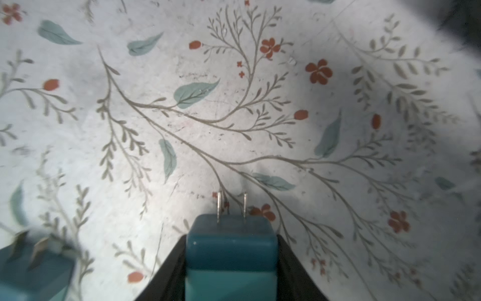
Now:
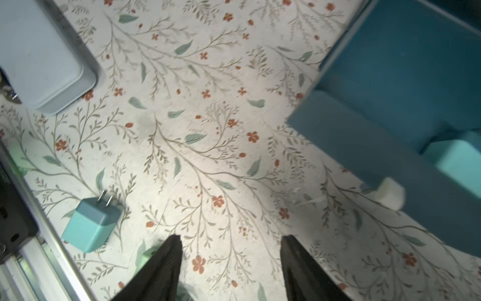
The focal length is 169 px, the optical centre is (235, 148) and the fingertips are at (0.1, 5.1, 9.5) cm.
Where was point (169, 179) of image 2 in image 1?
[156, 186]
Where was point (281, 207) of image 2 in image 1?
[391, 210]
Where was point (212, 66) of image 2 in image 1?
out of view
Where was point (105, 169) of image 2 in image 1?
[23, 183]
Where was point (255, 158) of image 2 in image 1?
[329, 119]
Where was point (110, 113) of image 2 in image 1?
[6, 65]
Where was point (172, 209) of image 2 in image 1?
[173, 242]
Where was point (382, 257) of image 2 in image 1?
out of view
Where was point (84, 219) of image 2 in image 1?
out of view
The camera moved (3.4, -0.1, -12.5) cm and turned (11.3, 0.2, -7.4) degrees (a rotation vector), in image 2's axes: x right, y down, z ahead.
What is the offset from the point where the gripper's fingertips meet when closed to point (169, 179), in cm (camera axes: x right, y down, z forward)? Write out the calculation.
Match in image 1: (156, 186)
Lens distortion: small
With the camera's turn undone = (156, 186) rotated by (-11.3, -0.2, 7.4) degrees = (144, 212)
Parallax in y = 212 - 179 = 33 px
Pixels from centre = 212 - 148 = 64 px
Depth = (focal length * move down - pixels from centre * move ahead) / parallax = (169 * (-0.1) - 64 * (-12.5)) / 33 = (-16.9 - (-800)) / 33 = 783.1 / 33 = 23.7 cm
Right of the camera: about -9.3 cm
Down from the camera: about 4.0 cm
From the fingertips = (right, down, depth) - fingertips = (-9.3, 4.0, 23.7) - (0.1, 5.1, 9.5) = (-9.4, -1.1, 14.2) cm
Between the fingers? no
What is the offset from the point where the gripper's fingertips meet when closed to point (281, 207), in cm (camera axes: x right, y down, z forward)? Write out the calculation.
Match in image 1: (391, 210)
Lens distortion: small
With the camera's turn undone = (391, 210) rotated by (-11.3, -0.2, 7.4) degrees = (395, 274)
Parallax in x = 395 - 281 = 114 px
Pixels from centre = 395 - 235 = 160 px
Depth = (focal length * move right - pixels from centre * move ahead) / parallax = (169 * 3.4 - 160 * (-12.5)) / 114 = (574.6 - (-2000)) / 114 = 2574.6 / 114 = 22.6 cm
Right of the camera: about 6.2 cm
Down from the camera: about 7.3 cm
From the fingertips = (right, down, depth) - fingertips = (6.2, 7.3, 22.6) - (0.1, 5.1, 9.5) = (6.1, 2.2, 13.1) cm
Between the fingers? no
